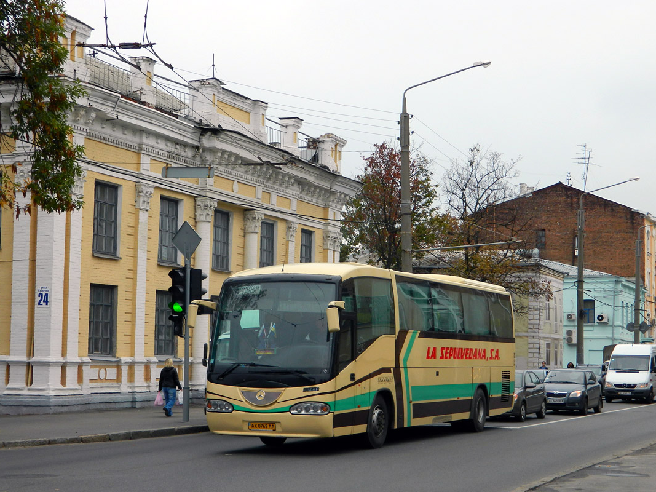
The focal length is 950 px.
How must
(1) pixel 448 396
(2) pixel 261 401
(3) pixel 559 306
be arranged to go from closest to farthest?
(2) pixel 261 401, (1) pixel 448 396, (3) pixel 559 306

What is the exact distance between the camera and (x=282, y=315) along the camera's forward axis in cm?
1462

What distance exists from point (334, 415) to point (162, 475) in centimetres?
336

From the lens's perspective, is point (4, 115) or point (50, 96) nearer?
point (50, 96)

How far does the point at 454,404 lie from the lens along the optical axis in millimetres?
18779

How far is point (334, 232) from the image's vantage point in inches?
1417

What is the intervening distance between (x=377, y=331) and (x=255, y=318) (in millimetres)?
2204

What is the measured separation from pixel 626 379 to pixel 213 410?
91.9 feet

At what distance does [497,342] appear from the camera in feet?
69.8

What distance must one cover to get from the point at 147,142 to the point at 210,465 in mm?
14603

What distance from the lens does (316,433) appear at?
1399 cm

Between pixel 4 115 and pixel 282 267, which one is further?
pixel 4 115

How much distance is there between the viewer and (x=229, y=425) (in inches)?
565

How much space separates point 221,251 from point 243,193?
1986 mm

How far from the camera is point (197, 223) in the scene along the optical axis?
28061 mm

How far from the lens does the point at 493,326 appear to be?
21.1 meters

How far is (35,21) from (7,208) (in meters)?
8.80

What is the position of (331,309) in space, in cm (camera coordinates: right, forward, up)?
(5, 1394, -94)

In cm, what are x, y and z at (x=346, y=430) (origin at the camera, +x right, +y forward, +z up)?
(28, 1445, -281)

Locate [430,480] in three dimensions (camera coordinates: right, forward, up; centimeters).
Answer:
(125, 1155, -287)

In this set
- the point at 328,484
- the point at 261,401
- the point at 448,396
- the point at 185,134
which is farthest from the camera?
the point at 185,134

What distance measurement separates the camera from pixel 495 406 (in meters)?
21.1

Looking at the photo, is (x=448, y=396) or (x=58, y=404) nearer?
(x=448, y=396)
